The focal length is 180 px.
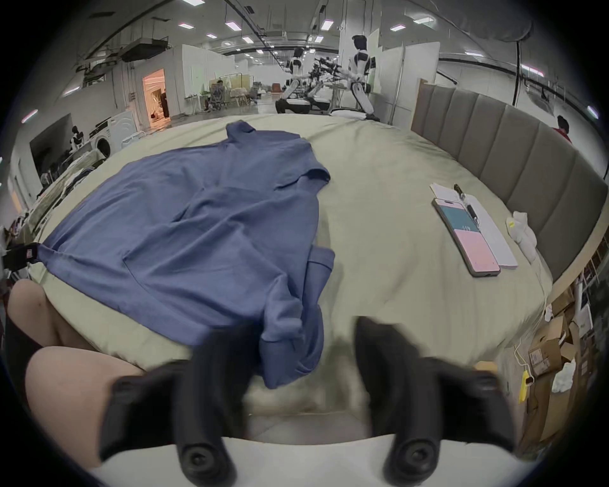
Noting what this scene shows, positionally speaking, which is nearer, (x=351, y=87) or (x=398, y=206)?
(x=398, y=206)

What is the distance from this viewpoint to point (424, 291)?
0.15 meters

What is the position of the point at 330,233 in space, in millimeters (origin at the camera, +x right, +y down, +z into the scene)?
(30, -11, 200)

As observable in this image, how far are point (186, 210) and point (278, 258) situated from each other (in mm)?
138

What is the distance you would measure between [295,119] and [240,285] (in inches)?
32.01

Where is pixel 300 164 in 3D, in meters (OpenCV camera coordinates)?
(-0.007, -0.143, 0.306)

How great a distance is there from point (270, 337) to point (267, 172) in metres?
0.26

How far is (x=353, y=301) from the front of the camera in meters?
0.14

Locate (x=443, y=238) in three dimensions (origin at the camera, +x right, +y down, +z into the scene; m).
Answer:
(0.199, -0.007, 0.209)

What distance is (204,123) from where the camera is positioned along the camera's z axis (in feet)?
2.46

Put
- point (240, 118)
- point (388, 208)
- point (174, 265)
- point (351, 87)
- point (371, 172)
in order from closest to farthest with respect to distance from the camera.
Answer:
1. point (174, 265)
2. point (388, 208)
3. point (371, 172)
4. point (240, 118)
5. point (351, 87)

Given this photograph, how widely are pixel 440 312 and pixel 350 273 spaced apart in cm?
10.2

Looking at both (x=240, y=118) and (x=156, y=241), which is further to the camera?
(x=240, y=118)

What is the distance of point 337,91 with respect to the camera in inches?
116.93

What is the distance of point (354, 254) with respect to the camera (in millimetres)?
182

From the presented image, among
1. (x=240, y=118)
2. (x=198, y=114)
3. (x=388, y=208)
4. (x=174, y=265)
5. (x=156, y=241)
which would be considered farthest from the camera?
(x=198, y=114)

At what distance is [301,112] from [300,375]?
4150 mm

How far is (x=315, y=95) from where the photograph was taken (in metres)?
3.96

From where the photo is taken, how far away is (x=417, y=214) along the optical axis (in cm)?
24.2

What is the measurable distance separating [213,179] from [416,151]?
0.64 m

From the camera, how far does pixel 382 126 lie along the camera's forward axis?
0.79 m

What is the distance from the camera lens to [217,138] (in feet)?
1.54

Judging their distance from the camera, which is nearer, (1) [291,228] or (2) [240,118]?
(1) [291,228]
